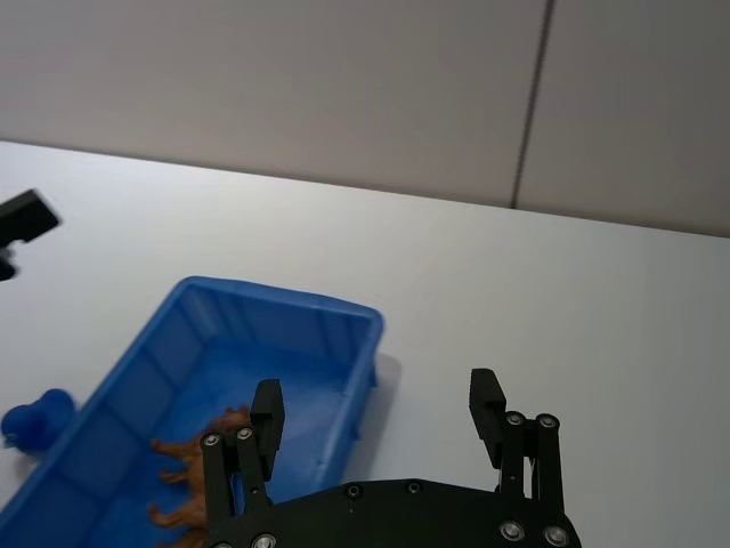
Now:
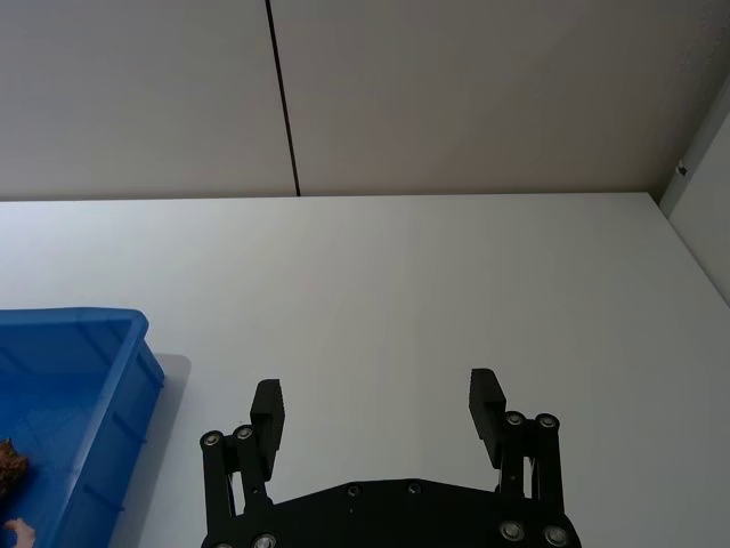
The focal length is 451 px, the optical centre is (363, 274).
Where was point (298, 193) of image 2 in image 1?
[514, 203]
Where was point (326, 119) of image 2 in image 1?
[574, 131]
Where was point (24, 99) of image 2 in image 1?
[277, 82]
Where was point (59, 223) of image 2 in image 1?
[280, 198]
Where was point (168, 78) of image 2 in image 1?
[416, 72]
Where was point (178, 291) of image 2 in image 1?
[390, 288]
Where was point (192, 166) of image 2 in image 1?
[411, 161]
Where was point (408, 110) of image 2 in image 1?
[680, 132]
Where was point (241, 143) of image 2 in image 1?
[470, 145]
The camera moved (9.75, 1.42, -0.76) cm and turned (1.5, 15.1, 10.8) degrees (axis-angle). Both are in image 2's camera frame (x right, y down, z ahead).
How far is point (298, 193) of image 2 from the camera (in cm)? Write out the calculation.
Match in image 1: (514, 203)
Lens distortion: small
Corrected for the turn = (514, 203) rotated by (-1.5, -15.1, -10.8) degrees = (376, 203)
Parallax in x = 376 - 298 = 78 px
Pixels from centre = 376 - 363 = 13 px
Depth = (focal length * move right - pixels from centre * move ahead) / parallax = (451 * 9.75 - 13 * (-0.76)) / 78 = (4397.25 - (-9.88)) / 78 = 4407.13 / 78 = 56.5 cm
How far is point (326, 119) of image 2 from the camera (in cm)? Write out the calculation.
Match in image 1: (574, 131)
Lens distortion: small
Corrected for the turn = (574, 131) rotated by (-1.5, -15.1, -10.8) degrees = (416, 131)
Parallax in x = 416 - 326 = 90 px
Pixels from centre = 416 - 363 = 53 px
Depth = (focal length * move right - pixels from centre * move ahead) / parallax = (451 * 9.75 - 53 * (-0.76)) / 90 = (4397.25 - (-40.28)) / 90 = 4437.53 / 90 = 49.3 cm
